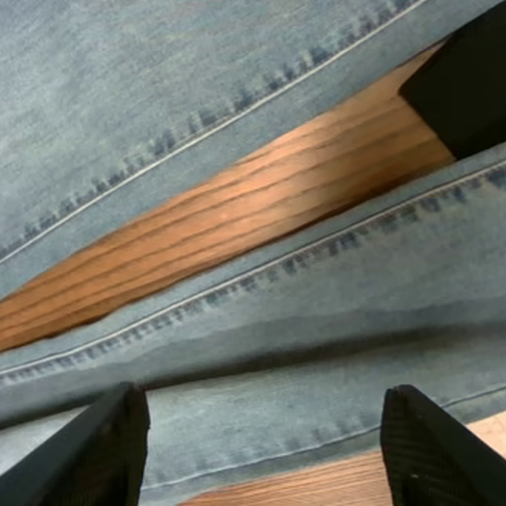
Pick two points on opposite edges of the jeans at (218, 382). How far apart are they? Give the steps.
Physical size ≈ 13.3 cm
Edges: (180, 285), (255, 475)
Apparent size = √((255 - 180)² + (475 - 285)²) = 204 px
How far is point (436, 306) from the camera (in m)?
0.28
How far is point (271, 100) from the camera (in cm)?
26.7
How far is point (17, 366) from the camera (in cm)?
34.4
